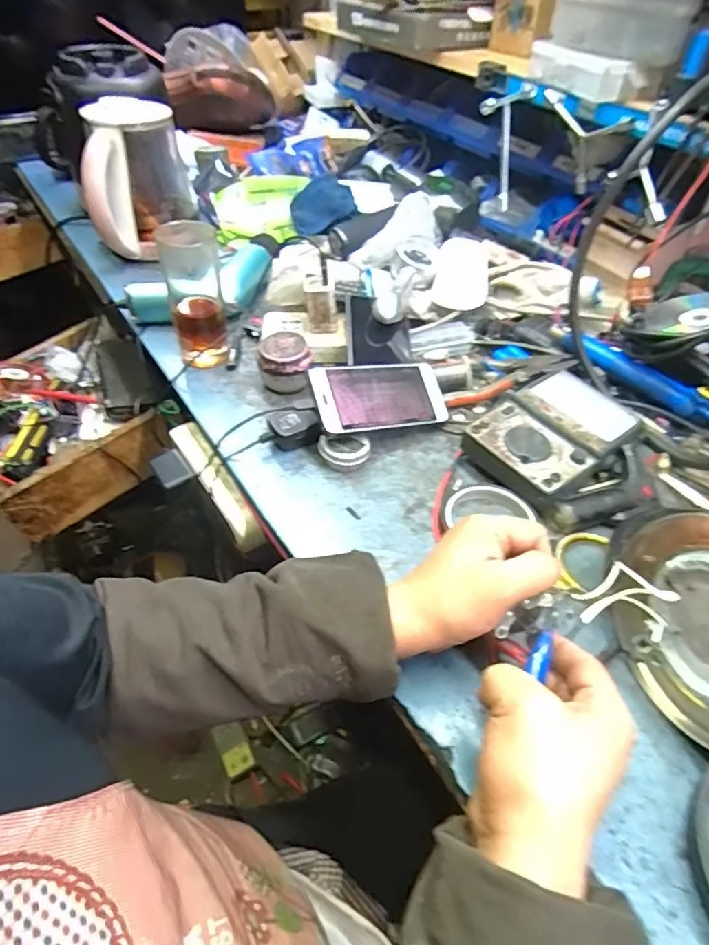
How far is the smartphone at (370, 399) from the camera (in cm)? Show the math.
Edge pixels: (314, 401), (443, 396)
Real size across the line of sight ~ 13.6 cm
Size in the image = sqrt((443 - 314)**2 + (401 - 396)**2) = 129 px
Focal length ~ 550 px
Distance from the camera = focal length * real size / size in the image = 550 * 13.6 / 129 = 58.0 cm
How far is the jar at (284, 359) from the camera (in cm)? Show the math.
Edge pixels: (284, 331), (284, 395)
Real size across the line of sight ~ 7.4 cm
Size in the image = 395 - 331 = 64 px
Distance from the camera = focal length * real size / size in the image = 550 * 7.4 / 64 = 63.6 cm
